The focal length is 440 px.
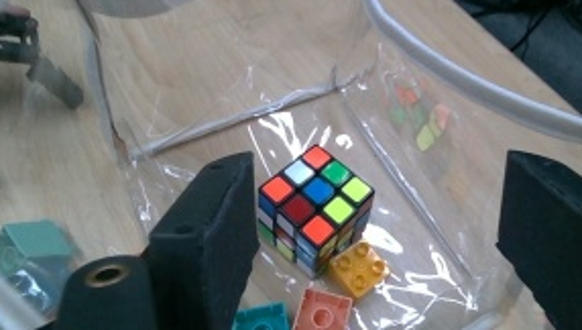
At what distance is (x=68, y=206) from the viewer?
0.338 metres

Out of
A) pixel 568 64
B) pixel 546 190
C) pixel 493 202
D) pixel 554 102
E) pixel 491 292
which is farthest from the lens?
pixel 568 64

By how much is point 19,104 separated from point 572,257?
1.392ft

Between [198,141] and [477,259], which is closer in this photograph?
[477,259]

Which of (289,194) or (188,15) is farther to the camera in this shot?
(188,15)

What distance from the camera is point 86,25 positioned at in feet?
0.772

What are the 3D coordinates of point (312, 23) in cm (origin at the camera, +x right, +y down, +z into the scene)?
(2.4, -15.3, 47.4)

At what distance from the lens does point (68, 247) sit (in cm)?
30.8

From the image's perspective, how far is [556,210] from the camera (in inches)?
2.97

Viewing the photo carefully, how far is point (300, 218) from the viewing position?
0.272 metres

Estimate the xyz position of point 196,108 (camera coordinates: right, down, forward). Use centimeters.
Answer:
(-8.1, -4.9, 39.8)

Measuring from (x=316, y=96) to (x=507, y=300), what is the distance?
0.761 feet

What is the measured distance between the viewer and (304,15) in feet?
1.579

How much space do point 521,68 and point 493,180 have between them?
0.162 m

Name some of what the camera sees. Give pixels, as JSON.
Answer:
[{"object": "clear bag", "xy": [479, 94]}]

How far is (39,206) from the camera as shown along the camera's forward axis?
338 millimetres

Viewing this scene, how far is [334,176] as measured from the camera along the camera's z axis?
0.289 meters

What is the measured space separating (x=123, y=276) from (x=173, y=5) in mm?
203
